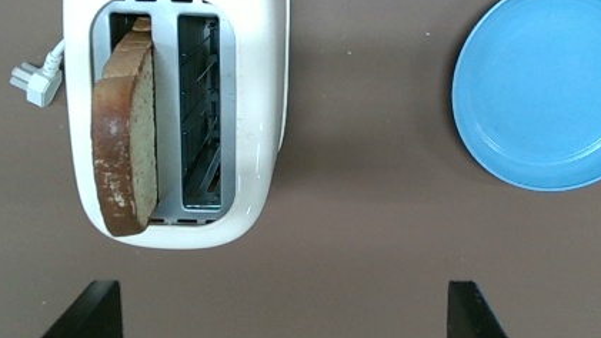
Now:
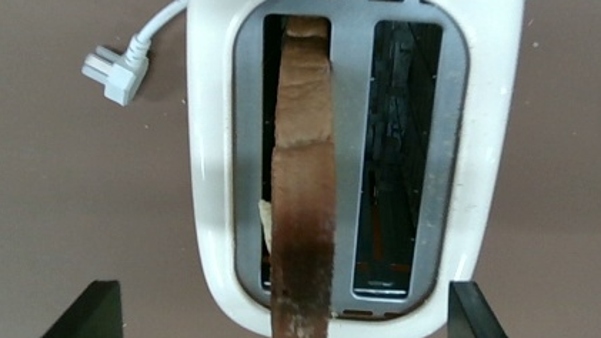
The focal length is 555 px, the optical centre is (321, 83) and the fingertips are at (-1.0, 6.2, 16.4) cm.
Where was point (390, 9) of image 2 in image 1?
[185, 7]
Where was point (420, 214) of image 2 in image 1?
[221, 145]
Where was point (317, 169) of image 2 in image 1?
[121, 86]
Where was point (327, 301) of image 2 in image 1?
[131, 169]
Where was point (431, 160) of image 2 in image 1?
[223, 105]
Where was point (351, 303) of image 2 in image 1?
[182, 214]
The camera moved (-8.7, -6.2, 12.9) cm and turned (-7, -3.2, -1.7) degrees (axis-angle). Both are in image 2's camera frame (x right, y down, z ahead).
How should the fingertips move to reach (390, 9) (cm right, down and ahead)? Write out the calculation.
Same point in image 1: (185, 7)
Lens distortion: small
Without the rotation = (185, 7) rotated by (7, 3.2, 1.7) degrees = (218, -66)
Parallax in x = 218 − 390 = -172 px
Pixels from centre = 218 − 321 = -103 px
Depth = (focal length × move right − pixels from centre × move ahead) / parallax = (555 × (-8.7) − (-103) × 12.9) / (-172) = (-4828.5 − (-1328.7)) / (-172) = -3499.8 / (-172) = 20.3 cm
Right of the camera = (x − centre x) × depth / focal length = (390 − 321) × 20.3 / 555 = 2.5 cm
Down from the camera = (y − centre y) × depth / focal length = (9 − 83) × 20.3 / 555 = -2.7 cm
Offset = (right, down, depth) − fingertips = (2.5, -2.7, 20.3) − (-1.0, 6.2, 16.4) = (3.5, -8.9, 3.9) cm
Is that point where the fingertips would close? no
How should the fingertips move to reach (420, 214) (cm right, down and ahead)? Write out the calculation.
Same point in image 1: (221, 145)
Lens distortion: small
Without the rotation = (221, 145) rotated by (7, 3.2, 1.7) degrees = (252, 74)
Parallax in x = 252 − 420 = -168 px
Pixels from centre = 252 − 321 = -69 px
Depth = (focal length × move right − pixels from centre × move ahead) / parallax = (555 × (-8.7) − (-69) × 12.9) / (-168) = (-4828.5 − (-890.1)) / (-168) = -3938.4 / (-168) = 23.4 cm
Right of the camera = (x − centre x) × depth / focal length = (420 − 321) × 23.4 / 555 = 4.2 cm
Down from the camera = (y − centre y) × depth / focal length = (214 − 83) × 23.4 / 555 = 5.5 cm
Offset = (right, down, depth) − fingertips = (4.2, 5.5, 23.4) − (-1.0, 6.2, 16.4) = (5.2, -0.7, 7.0) cm
Is that point where the fingertips would close? no
